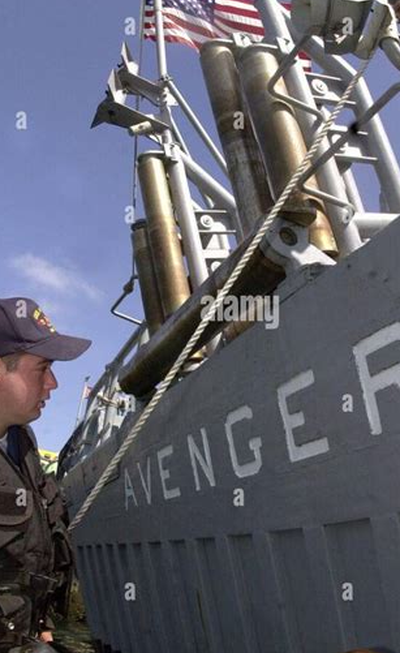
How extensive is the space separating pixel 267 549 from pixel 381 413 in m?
1.43

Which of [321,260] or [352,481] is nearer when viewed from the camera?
[352,481]

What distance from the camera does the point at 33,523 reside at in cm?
270

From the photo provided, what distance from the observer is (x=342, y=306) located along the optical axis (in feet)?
10.8

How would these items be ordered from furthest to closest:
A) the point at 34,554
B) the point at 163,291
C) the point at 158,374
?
the point at 163,291
the point at 158,374
the point at 34,554

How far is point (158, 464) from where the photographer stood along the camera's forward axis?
573 cm

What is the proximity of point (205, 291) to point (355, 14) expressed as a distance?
2.29 metres

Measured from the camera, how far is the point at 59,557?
10.3 ft

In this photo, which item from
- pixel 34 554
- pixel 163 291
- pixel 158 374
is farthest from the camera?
pixel 163 291

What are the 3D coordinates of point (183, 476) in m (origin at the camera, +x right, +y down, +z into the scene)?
(-0.13, 1.13, 5.18)

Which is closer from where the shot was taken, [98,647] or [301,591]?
[301,591]

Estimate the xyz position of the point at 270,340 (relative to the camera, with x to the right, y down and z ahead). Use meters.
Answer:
(0.40, 0.08, 3.93)

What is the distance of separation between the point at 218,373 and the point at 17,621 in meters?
2.32

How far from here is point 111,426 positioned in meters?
10.3

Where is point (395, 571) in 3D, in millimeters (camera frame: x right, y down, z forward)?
(859, 1077, 2959)

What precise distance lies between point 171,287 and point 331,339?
5.22 meters

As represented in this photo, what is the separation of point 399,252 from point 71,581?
2.13 m

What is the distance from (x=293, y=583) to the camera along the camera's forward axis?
12.6ft

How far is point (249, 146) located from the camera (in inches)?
270

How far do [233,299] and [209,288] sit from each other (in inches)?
21.7

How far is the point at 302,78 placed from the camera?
556 centimetres

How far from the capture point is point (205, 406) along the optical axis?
4.75 m

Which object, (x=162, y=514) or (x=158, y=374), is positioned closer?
(x=162, y=514)
